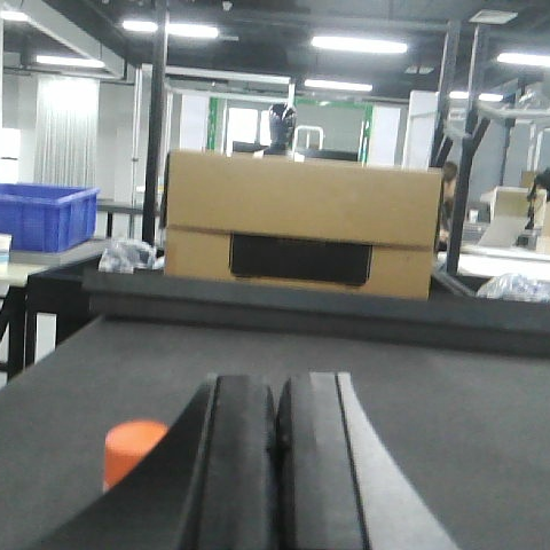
Prompt: How much length does the cardboard box at pixel (327,226) have, in cm?
Response: 45.9 cm

Prompt: Width across the cardboard box at pixel (327,226), please. I need it in cm.
Response: 20.6 cm

